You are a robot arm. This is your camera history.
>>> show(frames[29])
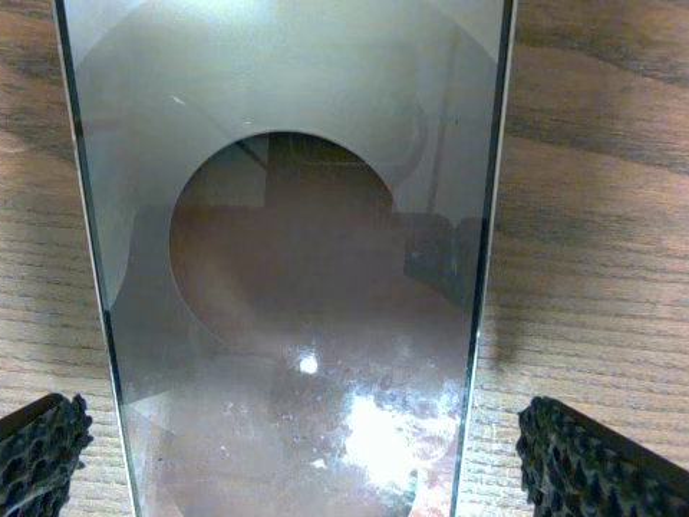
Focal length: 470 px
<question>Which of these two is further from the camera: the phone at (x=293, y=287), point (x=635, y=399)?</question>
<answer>Point (x=635, y=399) sits farther back.</answer>
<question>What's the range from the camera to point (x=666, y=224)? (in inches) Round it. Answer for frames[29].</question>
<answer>Point (x=666, y=224) sits about 4 inches away.</answer>
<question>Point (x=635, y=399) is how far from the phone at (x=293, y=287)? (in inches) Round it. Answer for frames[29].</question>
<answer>Around 3 inches.</answer>
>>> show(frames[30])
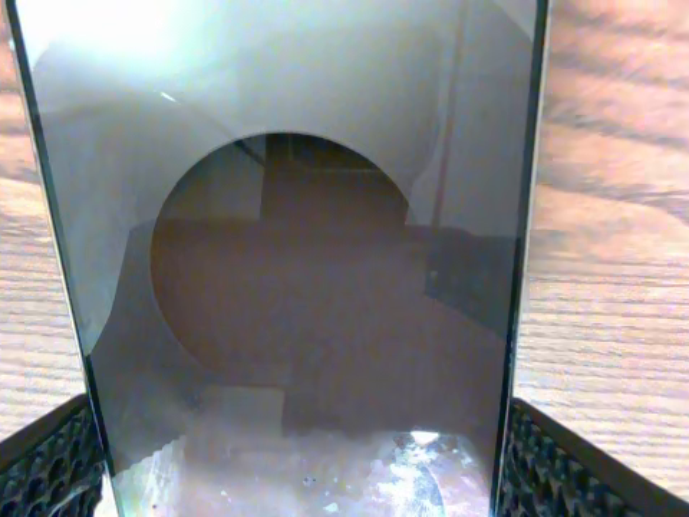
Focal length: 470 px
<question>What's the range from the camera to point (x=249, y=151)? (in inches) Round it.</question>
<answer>It's about 3 inches away.</answer>
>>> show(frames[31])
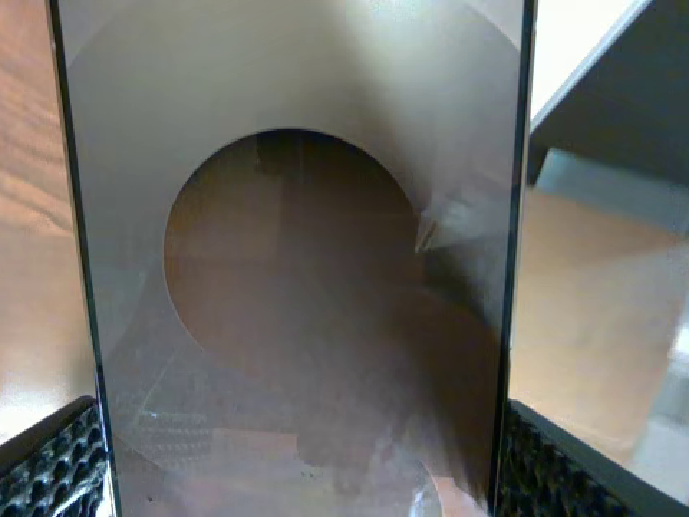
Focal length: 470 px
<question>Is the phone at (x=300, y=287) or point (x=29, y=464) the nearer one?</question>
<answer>Point (x=29, y=464).</answer>
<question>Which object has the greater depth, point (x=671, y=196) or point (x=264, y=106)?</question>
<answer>Point (x=671, y=196).</answer>
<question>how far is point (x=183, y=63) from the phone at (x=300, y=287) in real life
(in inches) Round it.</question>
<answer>Around 2 inches.</answer>
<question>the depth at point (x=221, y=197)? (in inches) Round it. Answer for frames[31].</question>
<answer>Around 3 inches.</answer>
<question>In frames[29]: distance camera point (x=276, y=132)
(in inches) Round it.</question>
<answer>Depth: 3 inches.</answer>
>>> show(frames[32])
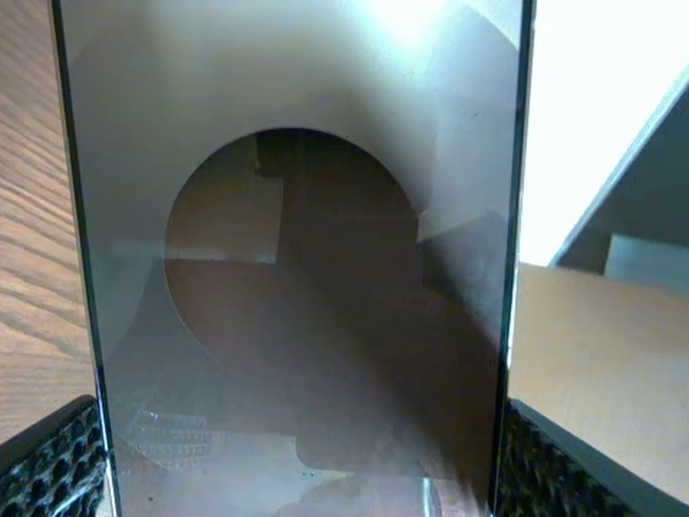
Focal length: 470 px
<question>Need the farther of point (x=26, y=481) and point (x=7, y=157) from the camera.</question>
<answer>The farther one is point (x=7, y=157).</answer>
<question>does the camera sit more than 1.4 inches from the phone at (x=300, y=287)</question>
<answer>yes</answer>
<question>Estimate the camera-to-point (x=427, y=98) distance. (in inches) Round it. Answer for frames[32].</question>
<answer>Its depth is about 3 inches.</answer>
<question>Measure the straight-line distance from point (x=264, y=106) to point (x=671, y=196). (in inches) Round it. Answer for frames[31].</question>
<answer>Roughly 41 inches in a straight line.</answer>
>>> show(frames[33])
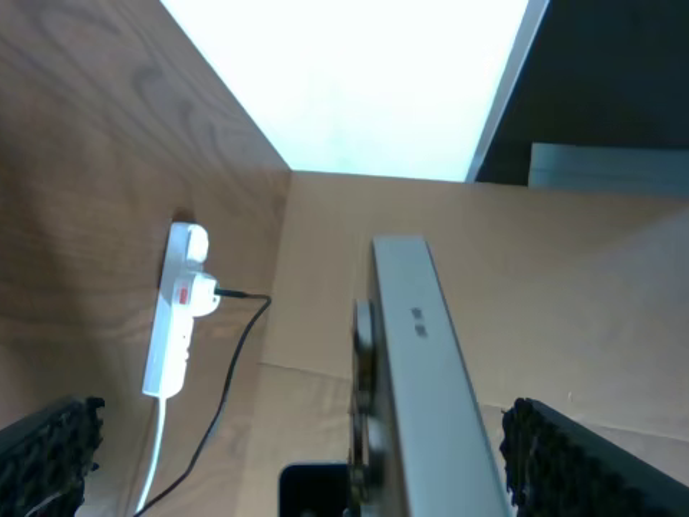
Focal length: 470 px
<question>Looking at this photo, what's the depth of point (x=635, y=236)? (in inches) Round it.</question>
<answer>It's 34 inches away.</answer>
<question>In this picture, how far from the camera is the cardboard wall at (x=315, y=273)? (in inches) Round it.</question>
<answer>Depth: 38 inches.</answer>
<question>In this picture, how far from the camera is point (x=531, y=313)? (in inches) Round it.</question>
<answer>About 34 inches.</answer>
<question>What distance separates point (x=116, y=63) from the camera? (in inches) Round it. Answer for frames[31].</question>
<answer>It's roughly 3 inches from the lens.</answer>
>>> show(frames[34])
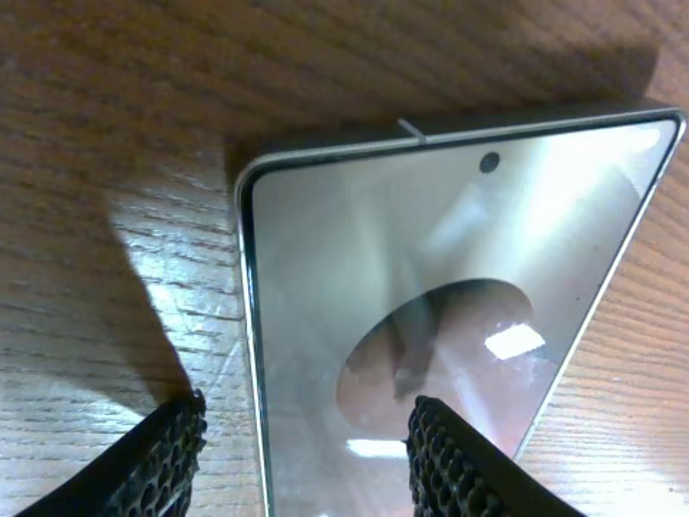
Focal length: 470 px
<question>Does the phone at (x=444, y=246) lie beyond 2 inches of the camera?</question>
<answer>yes</answer>
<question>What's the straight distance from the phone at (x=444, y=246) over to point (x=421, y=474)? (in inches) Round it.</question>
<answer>2 inches or so.</answer>
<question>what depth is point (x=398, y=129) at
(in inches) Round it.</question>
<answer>3 inches or so.</answer>
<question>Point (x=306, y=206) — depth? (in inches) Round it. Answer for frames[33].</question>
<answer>39 inches.</answer>
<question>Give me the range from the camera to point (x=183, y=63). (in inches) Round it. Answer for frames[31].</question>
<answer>Approximately 3 inches.</answer>
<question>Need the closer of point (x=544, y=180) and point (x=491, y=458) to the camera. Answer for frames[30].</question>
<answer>Point (x=491, y=458), it seems.</answer>
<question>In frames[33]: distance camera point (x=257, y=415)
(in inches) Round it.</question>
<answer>I'd say 37 inches.</answer>
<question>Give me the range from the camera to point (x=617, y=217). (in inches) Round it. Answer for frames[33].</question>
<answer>Estimated at 34 inches.</answer>
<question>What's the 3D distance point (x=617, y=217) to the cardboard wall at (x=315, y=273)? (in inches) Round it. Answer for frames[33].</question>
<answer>22 inches or so.</answer>
